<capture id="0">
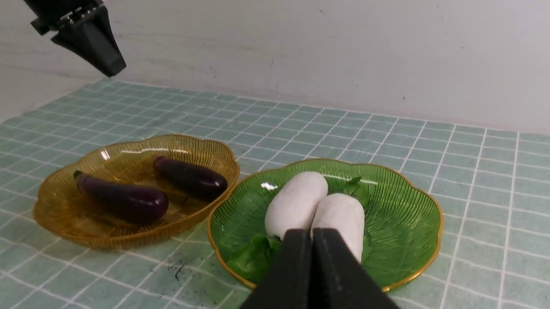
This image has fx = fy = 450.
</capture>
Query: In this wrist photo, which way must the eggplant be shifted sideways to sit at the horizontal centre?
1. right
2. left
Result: 1
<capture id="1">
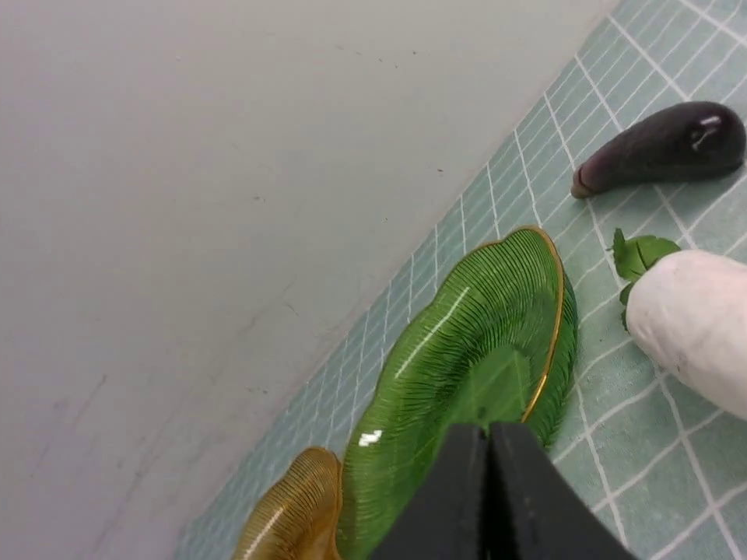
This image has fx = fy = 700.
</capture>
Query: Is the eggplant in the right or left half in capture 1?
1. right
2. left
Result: 1
